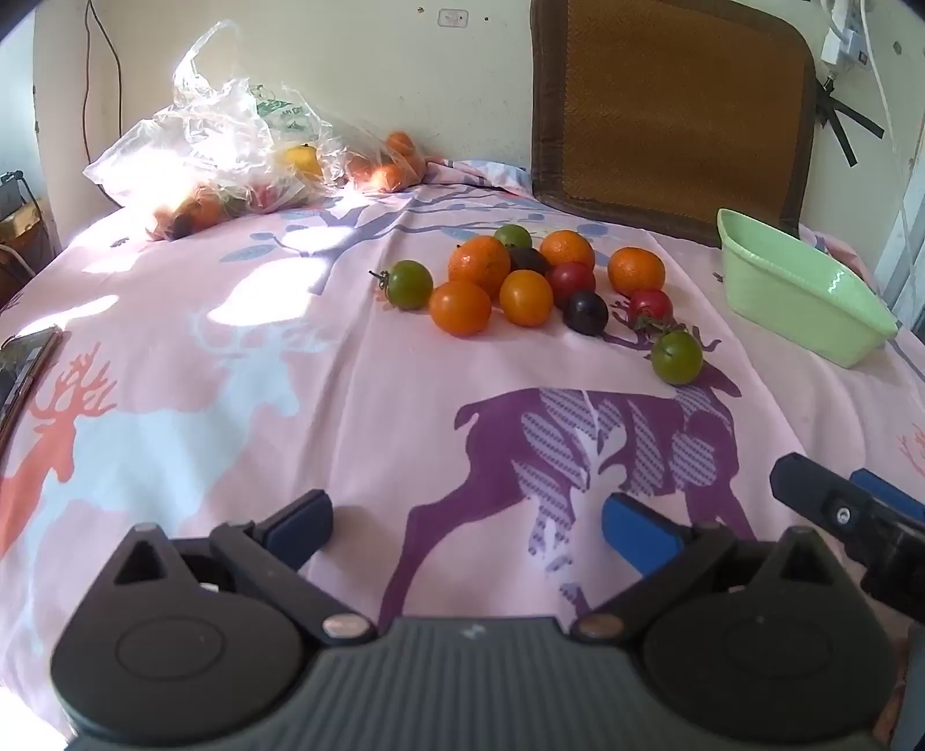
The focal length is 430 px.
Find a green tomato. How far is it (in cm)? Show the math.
Position in the image: (518, 235)
Opposite edges: (493, 235), (530, 236)
Apparent size = sqrt((530 - 493)^2 + (236 - 235)^2) = 37 px
True size ≈ 2.5 cm
Depth = focal length * true size / apparent size = 430 * 2.5 / 37 = 29.1 cm
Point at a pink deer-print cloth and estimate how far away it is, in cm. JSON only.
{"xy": [232, 368], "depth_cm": 19.1}
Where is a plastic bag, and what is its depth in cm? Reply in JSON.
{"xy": [207, 163], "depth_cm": 33.0}
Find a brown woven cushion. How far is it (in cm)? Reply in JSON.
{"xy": [672, 113], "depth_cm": 38.8}
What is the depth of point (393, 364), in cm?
20.3
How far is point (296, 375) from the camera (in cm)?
19.1
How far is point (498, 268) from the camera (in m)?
0.23
